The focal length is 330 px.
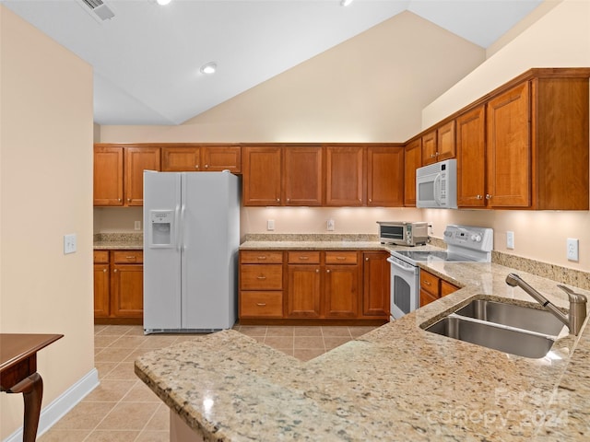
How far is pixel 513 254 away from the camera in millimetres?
2537

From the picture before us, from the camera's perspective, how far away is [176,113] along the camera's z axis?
4.04 meters

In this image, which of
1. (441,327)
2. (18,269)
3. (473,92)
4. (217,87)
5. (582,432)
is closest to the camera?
(582,432)

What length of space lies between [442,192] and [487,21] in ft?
7.44

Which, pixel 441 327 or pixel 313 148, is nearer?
pixel 441 327

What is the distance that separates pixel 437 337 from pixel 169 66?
302 centimetres

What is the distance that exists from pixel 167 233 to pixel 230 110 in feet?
6.13

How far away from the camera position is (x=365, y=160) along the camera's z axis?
13.3 ft

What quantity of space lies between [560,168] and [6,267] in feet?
10.2

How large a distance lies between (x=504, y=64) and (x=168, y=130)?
3.84 m

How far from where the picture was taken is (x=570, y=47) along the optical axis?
2043mm

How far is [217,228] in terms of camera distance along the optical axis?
355 cm

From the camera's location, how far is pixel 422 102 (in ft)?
14.2

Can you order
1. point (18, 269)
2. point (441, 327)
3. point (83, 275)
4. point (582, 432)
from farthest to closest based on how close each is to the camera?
point (83, 275), point (18, 269), point (441, 327), point (582, 432)

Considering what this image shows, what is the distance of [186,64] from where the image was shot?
3039 millimetres

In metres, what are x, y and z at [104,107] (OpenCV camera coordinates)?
(-2.09, -1.25, 3.58)

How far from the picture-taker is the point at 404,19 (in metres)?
4.24

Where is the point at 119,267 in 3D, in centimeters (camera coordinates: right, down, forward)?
(-203, 54, 378)

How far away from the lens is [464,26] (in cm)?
392

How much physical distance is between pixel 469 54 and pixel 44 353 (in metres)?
5.28

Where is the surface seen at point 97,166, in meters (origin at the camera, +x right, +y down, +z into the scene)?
(-2.45, -0.68, 4.04)

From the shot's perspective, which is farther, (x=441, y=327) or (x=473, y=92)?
(x=473, y=92)

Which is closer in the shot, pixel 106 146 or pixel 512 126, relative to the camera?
pixel 512 126
